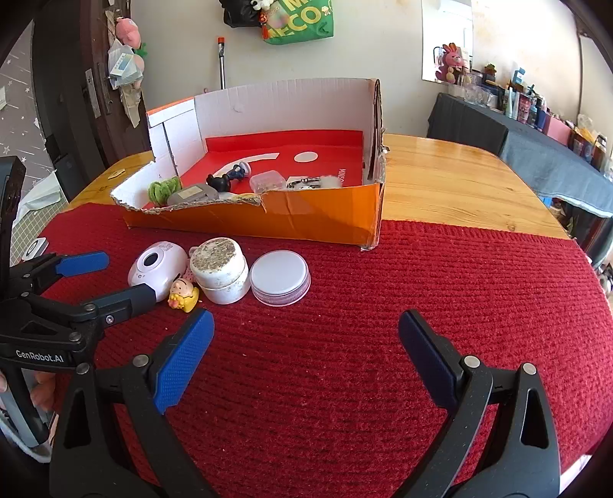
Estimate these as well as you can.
Given 5.5 inches, is the wooden table at (452, 184) nearer the camera than that? (Y/N)
Answer:
N
What's the distance from my viewpoint to the flat round white lid at (280, 278) in inches? A rough figure will do.
Answer:
5 inches
I want the depth gap: how far behind the red mat at (422, 276) is the spot at (397, 89) in inches? A rough figure will do.
Answer:
29 inches
If you stretched a string from the flat round white lid at (280, 278) straight to the red mat at (422, 276), how long would it be in inches? A rough figure will do.
Answer:
4 inches
Can you measure the wooden table at (452, 184) to the spot at (162, 204) in inches? A rough figure will do.
Answer:
13 inches
